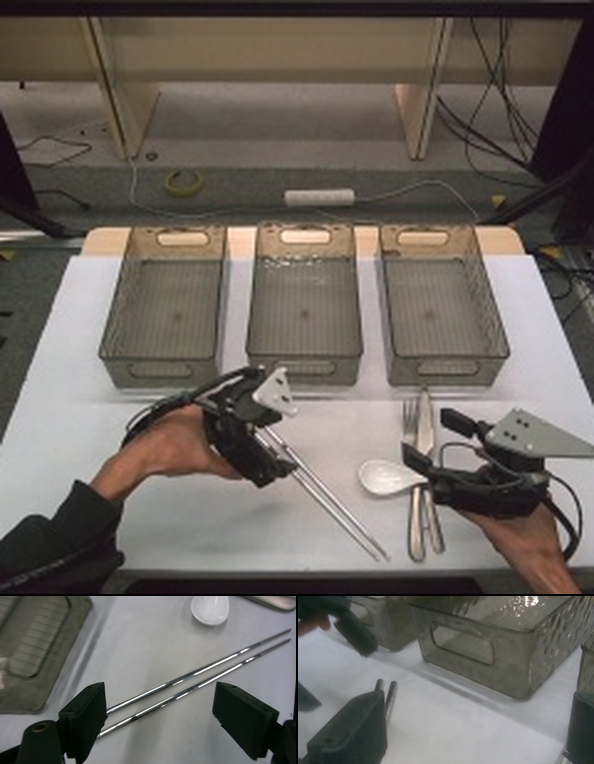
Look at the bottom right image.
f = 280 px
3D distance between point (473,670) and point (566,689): 9.6 cm
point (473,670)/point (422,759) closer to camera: Point (422,759)
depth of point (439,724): 26.6 cm
